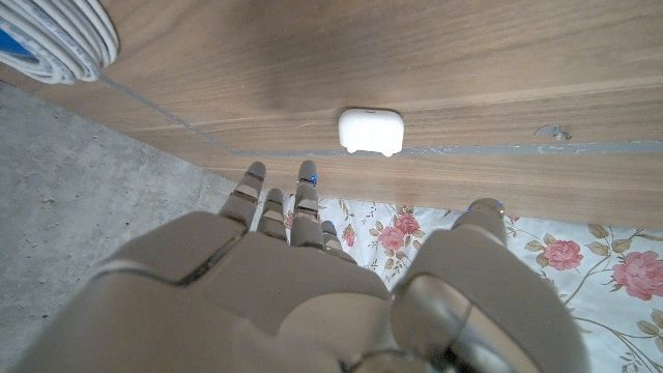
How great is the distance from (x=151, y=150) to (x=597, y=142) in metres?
0.671

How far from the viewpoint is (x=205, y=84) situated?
22.3 cm

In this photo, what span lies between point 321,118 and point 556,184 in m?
0.281

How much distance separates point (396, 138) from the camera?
0.206m

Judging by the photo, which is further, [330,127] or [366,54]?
[330,127]

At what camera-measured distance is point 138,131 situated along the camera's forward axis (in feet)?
1.330

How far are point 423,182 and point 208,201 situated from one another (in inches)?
20.87

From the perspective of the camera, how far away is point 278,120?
0.261 meters

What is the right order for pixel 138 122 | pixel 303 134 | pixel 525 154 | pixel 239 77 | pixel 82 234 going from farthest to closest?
1. pixel 82 234
2. pixel 138 122
3. pixel 303 134
4. pixel 525 154
5. pixel 239 77

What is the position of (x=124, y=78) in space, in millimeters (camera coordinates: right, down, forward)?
(-224, -114, 244)

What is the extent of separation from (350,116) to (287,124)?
3.67 inches

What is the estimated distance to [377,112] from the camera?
0.199 m

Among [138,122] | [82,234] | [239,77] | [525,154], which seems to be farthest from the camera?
[82,234]

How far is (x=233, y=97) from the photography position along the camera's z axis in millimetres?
235

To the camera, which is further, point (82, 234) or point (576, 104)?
point (82, 234)

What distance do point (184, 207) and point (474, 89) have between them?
60.9 centimetres

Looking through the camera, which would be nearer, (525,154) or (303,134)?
(525,154)

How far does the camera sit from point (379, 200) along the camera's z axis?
0.511 metres

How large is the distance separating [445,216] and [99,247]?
0.672 metres

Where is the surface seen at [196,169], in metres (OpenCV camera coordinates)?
(-0.346, -0.057, 0.571)

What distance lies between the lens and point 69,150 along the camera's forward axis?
38.6cm

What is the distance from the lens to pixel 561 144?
0.638ft

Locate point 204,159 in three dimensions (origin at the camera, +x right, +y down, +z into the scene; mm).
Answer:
(-278, -69, 488)
